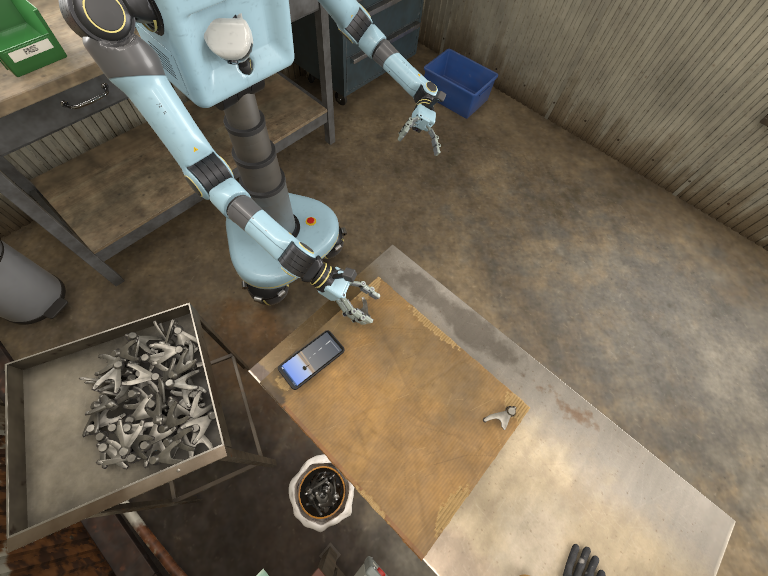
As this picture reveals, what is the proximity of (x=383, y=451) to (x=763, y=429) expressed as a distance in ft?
6.082

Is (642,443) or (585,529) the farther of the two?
(642,443)

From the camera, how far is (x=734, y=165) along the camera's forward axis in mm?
1963

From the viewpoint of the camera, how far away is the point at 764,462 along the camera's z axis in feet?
5.162

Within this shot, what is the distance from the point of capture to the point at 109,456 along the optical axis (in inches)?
34.22

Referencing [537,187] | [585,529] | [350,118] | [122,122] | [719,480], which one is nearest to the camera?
[585,529]

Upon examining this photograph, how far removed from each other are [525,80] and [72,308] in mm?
2846

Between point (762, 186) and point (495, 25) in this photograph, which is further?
point (495, 25)

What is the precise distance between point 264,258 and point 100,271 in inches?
28.87

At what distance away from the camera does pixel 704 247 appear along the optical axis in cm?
208.8

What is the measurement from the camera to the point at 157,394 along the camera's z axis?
36.31 inches

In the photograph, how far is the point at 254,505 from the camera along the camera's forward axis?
1371 mm

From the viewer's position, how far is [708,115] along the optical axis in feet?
6.248

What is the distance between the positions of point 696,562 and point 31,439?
61.73 inches

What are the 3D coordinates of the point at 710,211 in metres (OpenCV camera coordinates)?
(1.924, -0.451, 2.186)

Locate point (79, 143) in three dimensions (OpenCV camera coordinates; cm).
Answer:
(-146.4, -69.5, 178.4)

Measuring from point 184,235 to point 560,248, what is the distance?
1973 mm

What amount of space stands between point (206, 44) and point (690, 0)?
2.129 metres

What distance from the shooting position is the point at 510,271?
75.65 inches

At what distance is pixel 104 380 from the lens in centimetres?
91.2

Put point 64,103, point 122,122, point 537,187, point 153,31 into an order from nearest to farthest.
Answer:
point 153,31, point 64,103, point 122,122, point 537,187

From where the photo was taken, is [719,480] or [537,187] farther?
[537,187]

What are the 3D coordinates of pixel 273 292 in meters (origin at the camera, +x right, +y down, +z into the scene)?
(-0.480, 0.020, 1.611)
